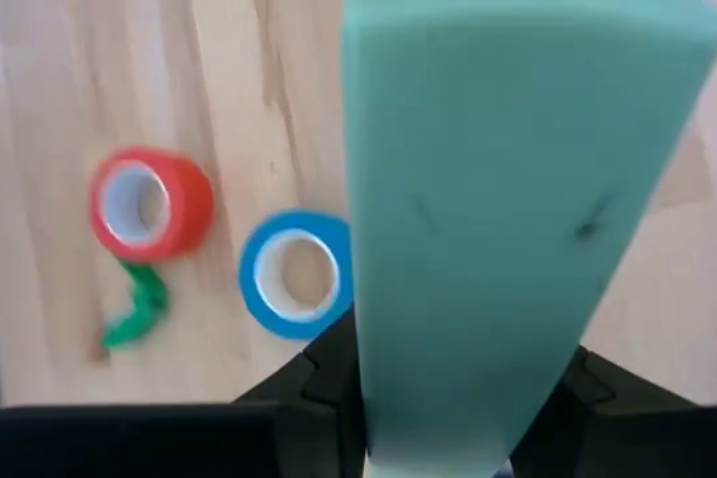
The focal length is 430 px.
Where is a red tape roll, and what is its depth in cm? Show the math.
Pixel: (140, 166)
Opposite edges: (90, 205), (213, 205)
Size in the image = 213 - 90 = 123 px
Physical size ≈ 6.4 cm
Depth = focal length * physical size / size in the image = 430 * 6.4 / 123 = 22.4 cm
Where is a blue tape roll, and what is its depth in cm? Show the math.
Pixel: (294, 320)
Opposite edges: (296, 210), (296, 339)
Size in the image = 339 - 210 = 129 px
Physical size ≈ 6.1 cm
Depth = focal length * physical size / size in the image = 430 * 6.1 / 129 = 20.3 cm
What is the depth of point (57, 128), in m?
0.265
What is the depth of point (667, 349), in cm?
19.0
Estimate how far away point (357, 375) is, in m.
0.069
